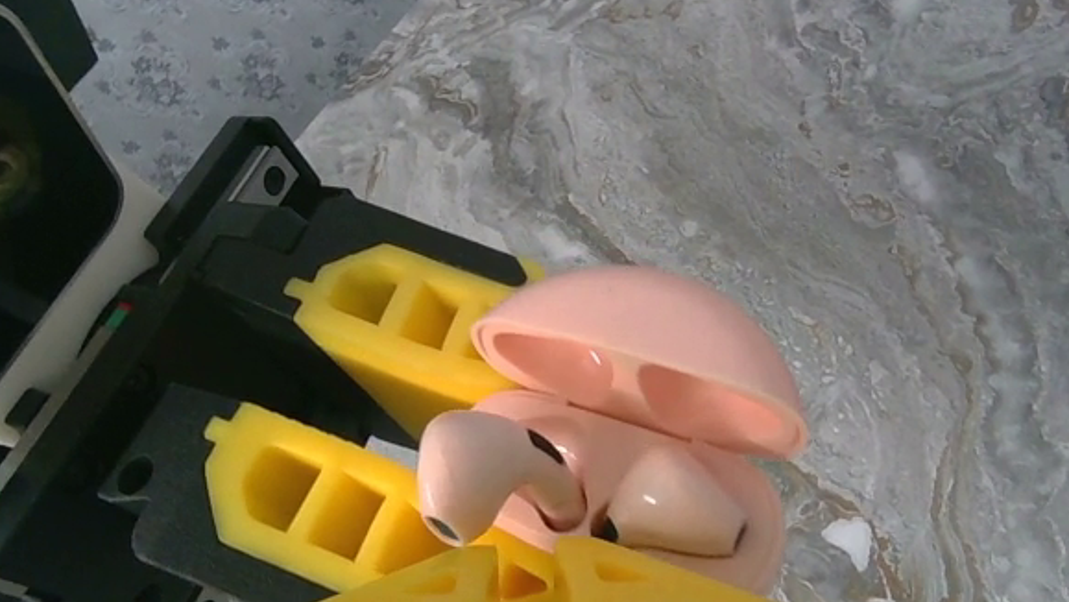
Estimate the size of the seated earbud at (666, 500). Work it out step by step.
Actual size ~ 1.6 cm
Endpoints: (616, 494), (741, 509)
Size in pixels = sqrt((741 - 616)**2 + (509 - 494)**2) = 126 px
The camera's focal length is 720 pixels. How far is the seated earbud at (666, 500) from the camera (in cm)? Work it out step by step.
Distance from the camera = focal length * actual size / size in pixels = 720 * 1.6 / 126 = 9.1 cm
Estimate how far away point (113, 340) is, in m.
0.119
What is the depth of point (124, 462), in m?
0.110
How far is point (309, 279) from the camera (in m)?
0.121
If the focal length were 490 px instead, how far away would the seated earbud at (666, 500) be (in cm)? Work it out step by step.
Distance from the camera = focal length * actual size / size in pixels = 490 * 1.6 / 126 = 6.2 cm
